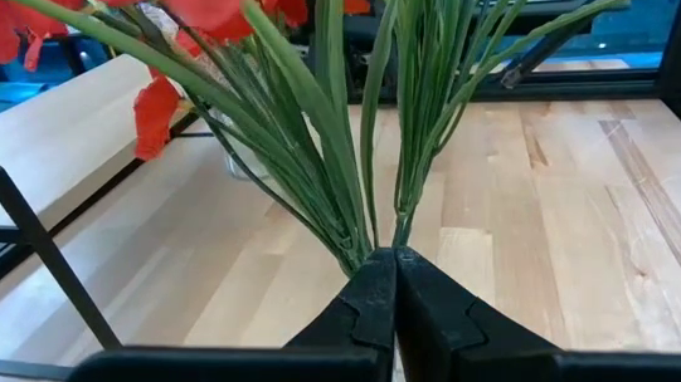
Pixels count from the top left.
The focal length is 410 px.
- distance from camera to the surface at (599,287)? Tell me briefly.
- Looks like 315 millimeters.
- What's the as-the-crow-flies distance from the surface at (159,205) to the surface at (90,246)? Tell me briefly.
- Somewhere around 88 millimeters.
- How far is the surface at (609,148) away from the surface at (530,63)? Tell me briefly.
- Best guess: 173 millimeters.
